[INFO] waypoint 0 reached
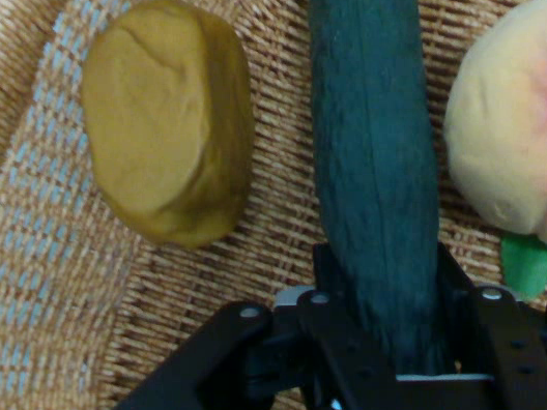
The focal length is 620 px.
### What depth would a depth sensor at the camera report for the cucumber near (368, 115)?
174 mm

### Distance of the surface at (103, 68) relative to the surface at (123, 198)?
46 mm

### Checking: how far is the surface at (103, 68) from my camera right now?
214 mm

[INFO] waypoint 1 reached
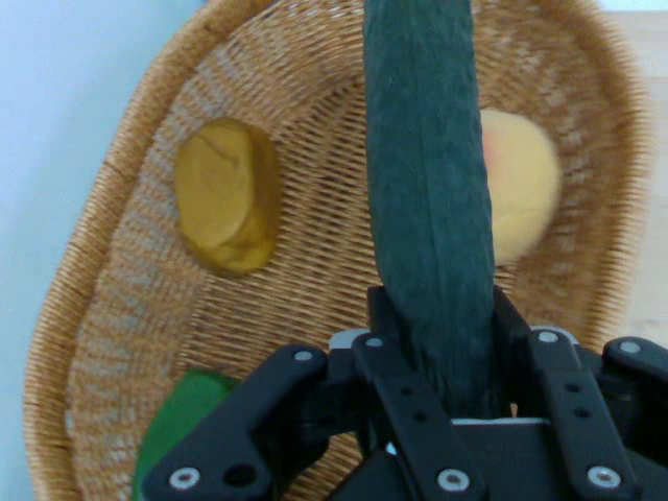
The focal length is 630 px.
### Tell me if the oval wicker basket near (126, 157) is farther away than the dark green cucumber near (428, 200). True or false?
True

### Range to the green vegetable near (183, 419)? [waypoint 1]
285 mm

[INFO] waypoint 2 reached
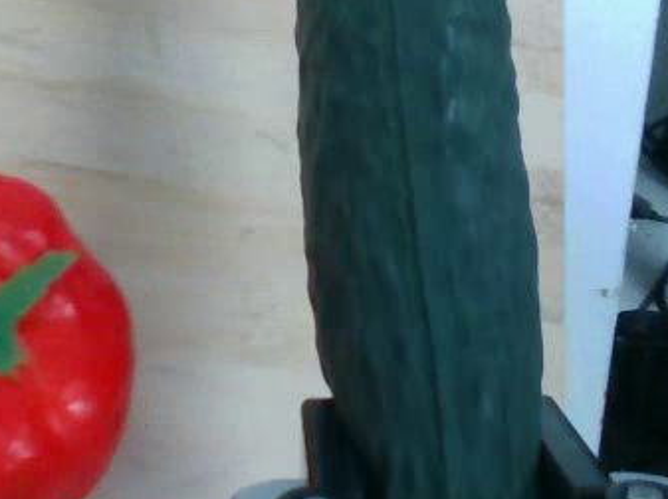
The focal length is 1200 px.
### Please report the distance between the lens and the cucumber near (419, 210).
174 mm

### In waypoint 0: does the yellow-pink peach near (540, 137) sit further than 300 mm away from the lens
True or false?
False

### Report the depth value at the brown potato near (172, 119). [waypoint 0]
203 mm

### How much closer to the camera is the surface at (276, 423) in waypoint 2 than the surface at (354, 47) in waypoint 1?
84 mm

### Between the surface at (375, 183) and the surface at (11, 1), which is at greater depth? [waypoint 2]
The surface at (11, 1)

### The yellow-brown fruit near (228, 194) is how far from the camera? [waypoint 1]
330 mm

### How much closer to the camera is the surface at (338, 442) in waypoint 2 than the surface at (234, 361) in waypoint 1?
183 mm

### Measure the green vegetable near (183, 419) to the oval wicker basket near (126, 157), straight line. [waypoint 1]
144 mm

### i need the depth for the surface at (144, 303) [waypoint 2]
305 mm

